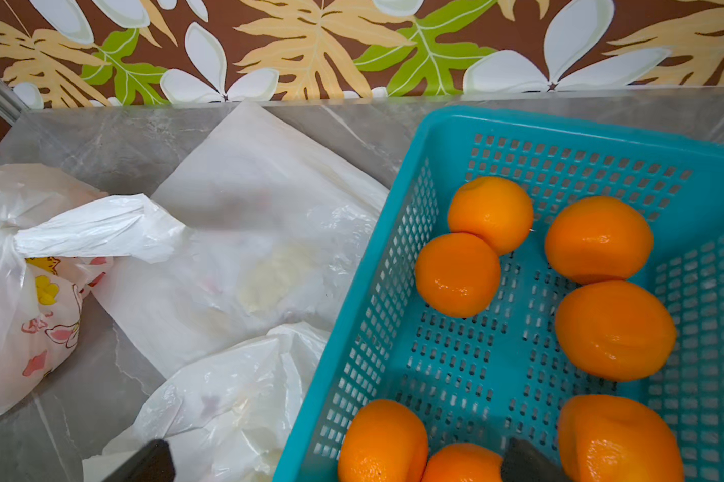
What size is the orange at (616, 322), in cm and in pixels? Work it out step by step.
Actual size ≈ 7.3 cm
Edges: (600, 376), (630, 282)
Apparent size = sqrt((630 - 600)^2 + (376 - 282)^2) = 99 px
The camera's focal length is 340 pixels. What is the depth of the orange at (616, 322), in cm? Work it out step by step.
Distance from the camera = focal length * actual size / apparent size = 340 * 7.3 / 99 = 25.1 cm
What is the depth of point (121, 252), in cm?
29.4
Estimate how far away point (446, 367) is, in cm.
31.5
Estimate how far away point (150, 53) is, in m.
0.546
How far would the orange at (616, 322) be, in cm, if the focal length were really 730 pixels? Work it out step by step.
Distance from the camera = focal length * actual size / apparent size = 730 * 7.3 / 99 = 53.8 cm
